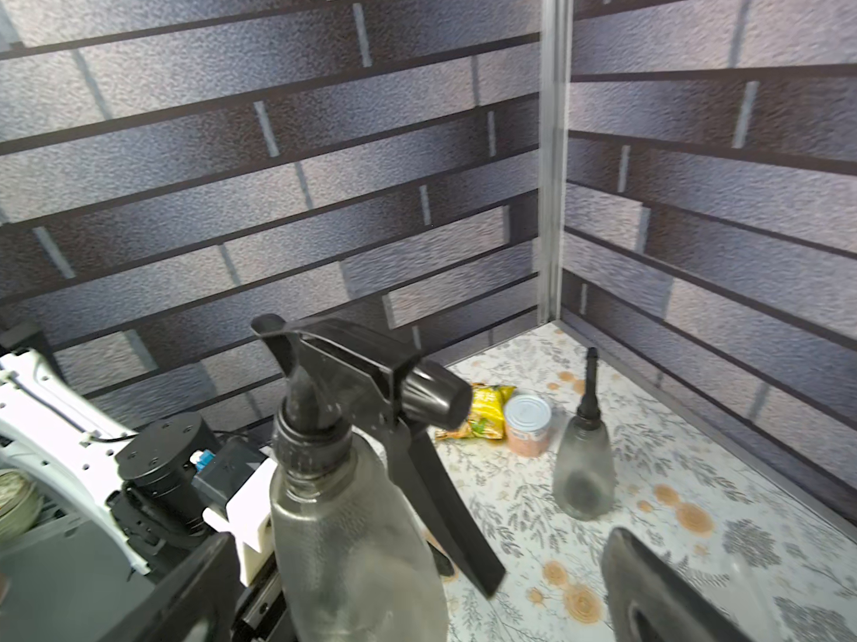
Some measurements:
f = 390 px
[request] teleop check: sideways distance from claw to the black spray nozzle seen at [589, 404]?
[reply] Right 0.207m.
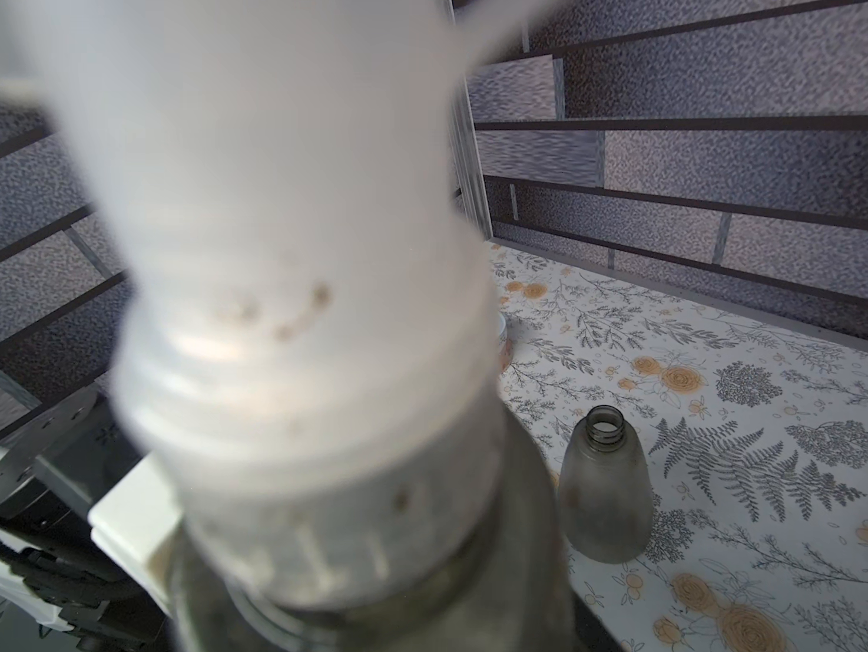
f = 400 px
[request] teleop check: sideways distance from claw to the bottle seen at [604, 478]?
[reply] Right 0.161m.
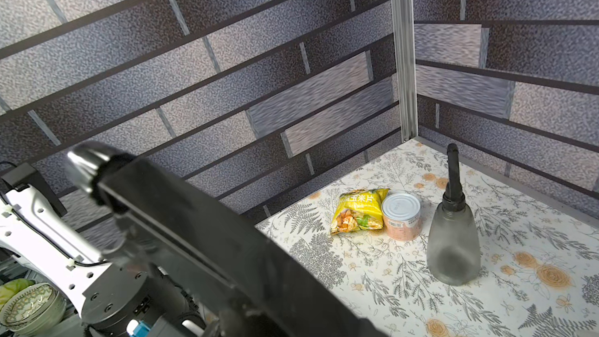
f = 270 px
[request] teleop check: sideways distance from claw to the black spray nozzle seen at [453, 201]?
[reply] Right 0.246m.
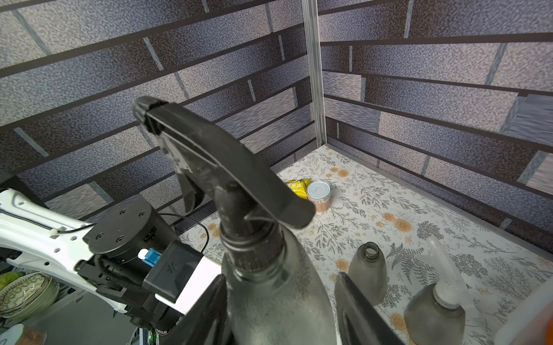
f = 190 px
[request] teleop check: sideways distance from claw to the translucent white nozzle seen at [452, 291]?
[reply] Right 0.237m.
